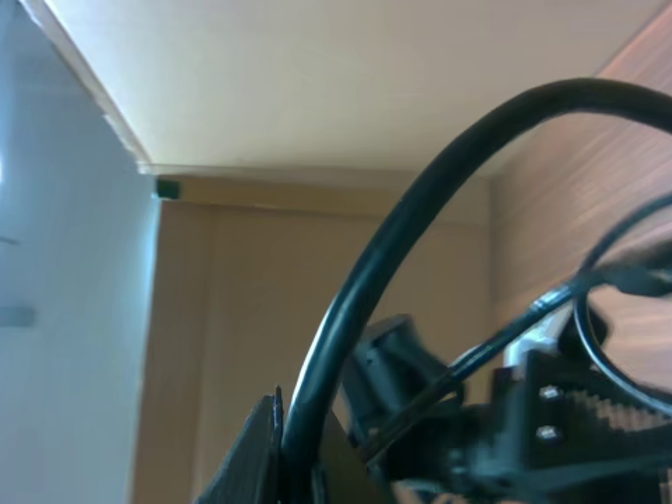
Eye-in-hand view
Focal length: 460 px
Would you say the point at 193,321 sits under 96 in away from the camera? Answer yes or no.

yes

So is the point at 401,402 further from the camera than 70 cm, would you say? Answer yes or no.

no

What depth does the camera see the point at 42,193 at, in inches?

roughly 105.5 in

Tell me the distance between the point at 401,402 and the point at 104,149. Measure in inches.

roughly 117.1 in

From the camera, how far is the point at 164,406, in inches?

roughly 37.9 in

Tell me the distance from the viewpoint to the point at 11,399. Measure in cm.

roughly 246.9 cm

